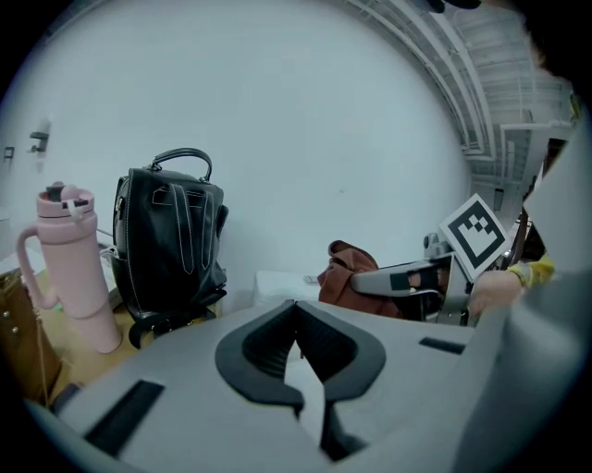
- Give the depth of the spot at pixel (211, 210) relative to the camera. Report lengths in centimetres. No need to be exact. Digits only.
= 27
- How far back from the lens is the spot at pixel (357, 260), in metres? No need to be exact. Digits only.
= 0.19
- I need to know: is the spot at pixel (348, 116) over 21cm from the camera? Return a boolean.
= True
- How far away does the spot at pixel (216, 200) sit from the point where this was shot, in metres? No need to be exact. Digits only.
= 0.33
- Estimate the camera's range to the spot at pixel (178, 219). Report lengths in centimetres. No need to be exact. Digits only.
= 19
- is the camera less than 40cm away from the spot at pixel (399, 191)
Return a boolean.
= False
